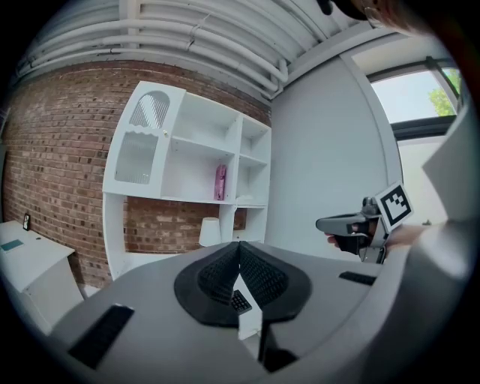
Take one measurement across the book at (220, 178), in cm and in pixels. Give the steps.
Real size ≈ 24.0 cm
Edge pixels: (218, 200), (222, 164)
Size in pixels = sqrt((222 - 218)^2 + (200 - 164)^2) = 36 px
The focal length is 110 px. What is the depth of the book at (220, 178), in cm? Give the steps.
Distance from the camera = focal length * real size / size in pixels = 110 * 24.0 / 36 = 73.3 cm
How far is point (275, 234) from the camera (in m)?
1.123
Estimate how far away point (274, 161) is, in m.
1.253
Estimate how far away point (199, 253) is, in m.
0.085
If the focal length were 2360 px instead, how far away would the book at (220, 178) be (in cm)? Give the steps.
Distance from the camera = focal length * real size / size in pixels = 2360 * 24.0 / 36 = 1573.3 cm
